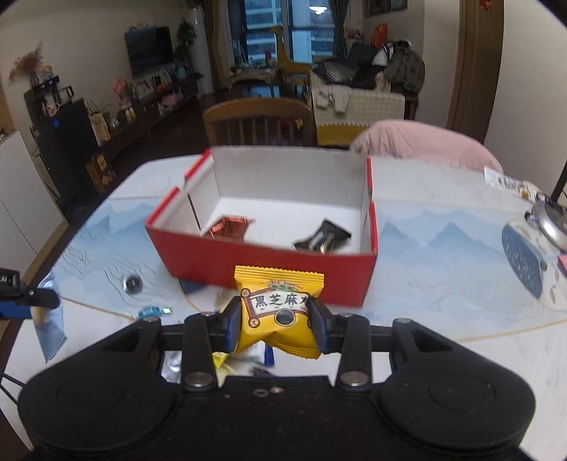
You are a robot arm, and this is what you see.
The z-distance from the camera to the point at [79, 252] is 44.0cm.
From where the picture was taken, the point at [167, 447] is about 3.4cm away.
The depth of the point at [136, 292] is 36.5cm.
The distance from the camera to the point at [471, 136] is 176.3cm.
By my estimate, the point at [488, 160] is 56.2cm from the camera.
Comparing how far the point at [300, 395] and the point at [360, 66] are from the camera, the farther is the point at [360, 66].
